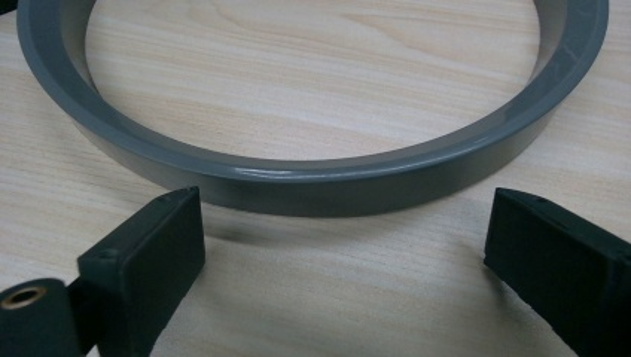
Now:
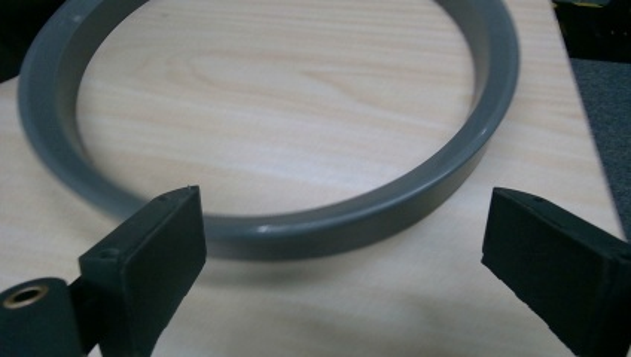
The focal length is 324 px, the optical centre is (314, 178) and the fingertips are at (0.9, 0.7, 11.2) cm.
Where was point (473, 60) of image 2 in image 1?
[536, 7]
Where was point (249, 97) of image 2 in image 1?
[283, 39]
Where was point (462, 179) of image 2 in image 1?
[532, 136]
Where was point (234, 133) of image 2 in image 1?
[267, 76]
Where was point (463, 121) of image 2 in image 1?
[532, 73]
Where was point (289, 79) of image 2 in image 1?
[328, 22]
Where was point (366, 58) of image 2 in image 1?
[415, 3]
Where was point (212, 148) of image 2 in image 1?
[242, 91]
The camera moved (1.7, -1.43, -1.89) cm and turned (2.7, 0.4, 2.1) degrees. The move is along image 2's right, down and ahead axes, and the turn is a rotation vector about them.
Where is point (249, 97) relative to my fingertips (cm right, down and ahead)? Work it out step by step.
Same point in image 1: (283, 39)
Lens distortion: small
Without the rotation = (283, 39) rotated by (-2.7, -0.4, -2.1) degrees = (277, 58)
Shift in y = 58 - 97 = -39 px
Pixels from centre = 58 - 178 = -120 px
Depth = (focal length × move down - pixels from centre × move ahead) / shift = (324 × (-1.43) - (-120) × (-1.89)) / (-39) = (-463.32 - 226.8) / (-39) = -690.12 / (-39) = 17.7 cm
Right of the camera = (x - centre x) × depth / focal length = (249 - 314) × 17.7 / 324 = -3.6 cm
Down from the camera = (y - centre y) × depth / focal length = (97 - 178) × 17.7 / 324 = -4.4 cm
Offset = (right, down, depth) - fingertips = (-3.6, -4.4, 17.7) - (0.9, 0.7, 11.2) = (-4.5, -5.1, 6.5) cm
Would the fingertips close on that exact spot? no
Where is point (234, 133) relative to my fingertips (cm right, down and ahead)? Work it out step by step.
Same point in image 1: (267, 76)
Lens distortion: small
Without the rotation = (267, 76) rotated by (-2.7, -0.4, -2.1) degrees = (262, 94)
Shift in y = 94 - 133 = -39 px
Pixels from centre = 94 - 178 = -84 px
Depth = (focal length × move down - pixels from centre × move ahead) / shift = (324 × (-1.43) - (-84) × (-1.89)) / (-39) = (-463.32 - 158.76) / (-39) = -622.08 / (-39) = 16.0 cm
Right of the camera = (x - centre x) × depth / focal length = (234 - 314) × 16.0 / 324 = -4.0 cm
Down from the camera = (y - centre y) × depth / focal length = (133 - 178) × 16.0 / 324 = -2.2 cm
Offset = (right, down, depth) - fingertips = (-4.0, -2.2, 16.0) - (0.9, 0.7, 11.2) = (-4.9, -2.9, 4.8) cm
Would the fingertips close on that exact spot? no
